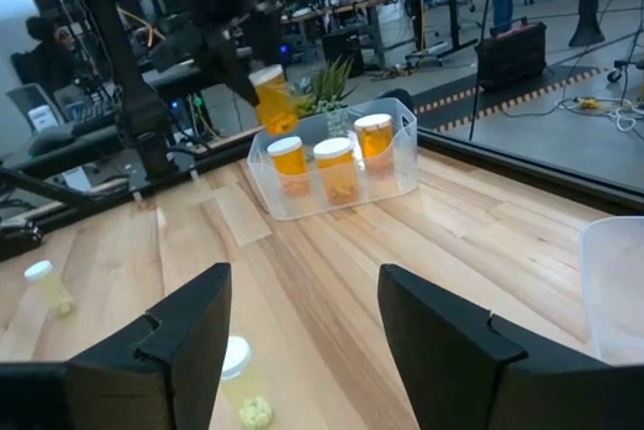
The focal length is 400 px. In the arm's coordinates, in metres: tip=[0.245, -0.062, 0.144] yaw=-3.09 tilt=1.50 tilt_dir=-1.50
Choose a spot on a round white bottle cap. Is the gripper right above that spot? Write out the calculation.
Round white bottle cap: pixel (375, 121)
Spot straight below the gripper: below the image
Offset right in the image ≈ 0.102 m
Offset up in the image ≈ 0.411 m
Image right, in the arm's axes = (cos(yaw), sin(yaw)) = (cos(-3.09), sin(-3.09)) = (-0.999, -0.052)
Image up, in the arm's axes = (-sin(yaw), cos(yaw)) = (0.052, -0.999)
Move = offset right × image right + offset up × image up = 0.102 × (-0.999, -0.052) + 0.411 × (0.052, -0.999) = (-0.081, -0.416) m
New position = tip + move = (0.245, -0.062) + (-0.081, -0.416) = (0.164, -0.478) m
Distance to move = √((-0.081)² + (-0.416)²) = 0.424 m
Lined up (within 0.02 m)? 0.424 ≥ 0.02, so no
